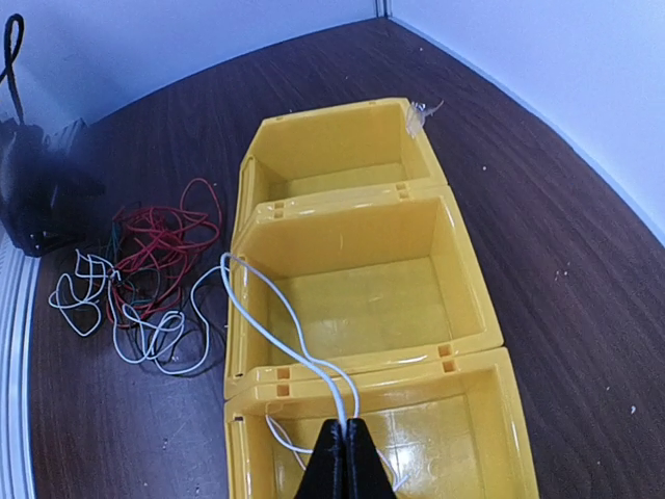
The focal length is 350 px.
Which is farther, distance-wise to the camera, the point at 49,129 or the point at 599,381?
the point at 49,129

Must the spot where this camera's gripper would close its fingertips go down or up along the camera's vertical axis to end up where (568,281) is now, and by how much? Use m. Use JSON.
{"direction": "up", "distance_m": 0.024}

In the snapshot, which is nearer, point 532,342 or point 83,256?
point 532,342

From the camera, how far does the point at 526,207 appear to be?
0.318 m

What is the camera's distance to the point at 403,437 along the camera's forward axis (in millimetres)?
219

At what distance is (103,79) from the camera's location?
0.564m

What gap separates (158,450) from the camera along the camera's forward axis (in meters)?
0.228

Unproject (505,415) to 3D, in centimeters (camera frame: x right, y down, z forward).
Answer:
(8.6, 8.6, 15.3)

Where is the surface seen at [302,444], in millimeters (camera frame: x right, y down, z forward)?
(-25, 140, 224)

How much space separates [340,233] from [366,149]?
0.420 ft

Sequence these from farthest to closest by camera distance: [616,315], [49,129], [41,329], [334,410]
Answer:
[49,129] → [41,329] → [616,315] → [334,410]

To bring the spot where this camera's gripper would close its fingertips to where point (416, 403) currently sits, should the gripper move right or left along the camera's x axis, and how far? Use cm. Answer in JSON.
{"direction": "right", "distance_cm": 5.4}

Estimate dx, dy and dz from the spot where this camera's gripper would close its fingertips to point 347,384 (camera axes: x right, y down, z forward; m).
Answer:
(0.003, 0.016, 0.081)

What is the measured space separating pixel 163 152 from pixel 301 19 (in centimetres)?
44.1

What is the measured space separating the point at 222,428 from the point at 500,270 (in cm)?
26.3

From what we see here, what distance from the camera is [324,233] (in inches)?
10.14

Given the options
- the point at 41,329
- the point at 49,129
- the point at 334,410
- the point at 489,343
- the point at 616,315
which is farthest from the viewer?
the point at 49,129

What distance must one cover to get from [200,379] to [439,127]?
0.375 meters

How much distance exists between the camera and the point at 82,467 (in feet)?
0.714

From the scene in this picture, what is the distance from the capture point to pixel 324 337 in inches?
10.60

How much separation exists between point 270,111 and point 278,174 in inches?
6.19

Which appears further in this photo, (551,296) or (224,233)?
(224,233)

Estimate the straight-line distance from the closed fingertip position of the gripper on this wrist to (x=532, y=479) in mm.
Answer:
119

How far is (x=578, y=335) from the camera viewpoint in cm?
23.9

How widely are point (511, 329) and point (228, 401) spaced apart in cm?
21.9

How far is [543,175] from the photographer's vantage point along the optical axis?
340 mm

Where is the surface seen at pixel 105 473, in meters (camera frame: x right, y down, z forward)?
(-0.201, 0.196, 0.215)
